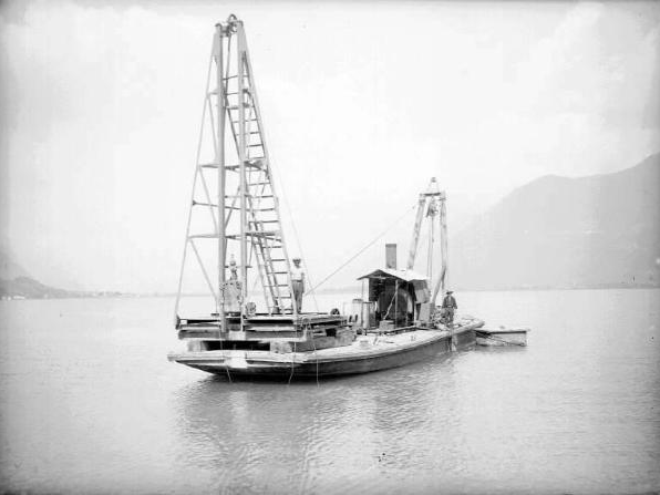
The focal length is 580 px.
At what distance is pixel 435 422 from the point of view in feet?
45.7

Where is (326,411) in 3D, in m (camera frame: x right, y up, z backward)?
(-0.10, -4.21, -14.88)

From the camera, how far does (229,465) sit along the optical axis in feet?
34.9

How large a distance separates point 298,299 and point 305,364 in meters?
2.90

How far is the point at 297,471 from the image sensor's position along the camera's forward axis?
33.9 ft

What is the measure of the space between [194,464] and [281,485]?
2142mm

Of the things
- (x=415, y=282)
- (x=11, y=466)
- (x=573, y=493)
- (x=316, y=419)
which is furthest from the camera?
(x=415, y=282)

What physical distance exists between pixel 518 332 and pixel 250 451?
22634mm

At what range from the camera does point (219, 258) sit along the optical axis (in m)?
18.8

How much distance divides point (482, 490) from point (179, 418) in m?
8.41

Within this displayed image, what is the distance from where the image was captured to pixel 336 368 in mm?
18077

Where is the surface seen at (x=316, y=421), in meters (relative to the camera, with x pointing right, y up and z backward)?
(-0.33, -4.16, -13.87)

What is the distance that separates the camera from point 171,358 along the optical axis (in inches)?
702

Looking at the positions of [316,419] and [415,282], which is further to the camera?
[415,282]

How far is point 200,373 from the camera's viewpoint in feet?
74.0

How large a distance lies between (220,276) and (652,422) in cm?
1277

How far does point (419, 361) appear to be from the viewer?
22530 mm

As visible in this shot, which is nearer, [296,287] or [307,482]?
[307,482]

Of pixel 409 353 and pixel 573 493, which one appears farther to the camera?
pixel 409 353

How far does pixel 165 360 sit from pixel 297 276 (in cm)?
1285

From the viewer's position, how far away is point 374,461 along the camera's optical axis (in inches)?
428

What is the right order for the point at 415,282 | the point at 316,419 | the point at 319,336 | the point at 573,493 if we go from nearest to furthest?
the point at 573,493 → the point at 316,419 → the point at 319,336 → the point at 415,282

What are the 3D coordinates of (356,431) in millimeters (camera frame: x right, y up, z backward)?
(584, -4132, -13030)
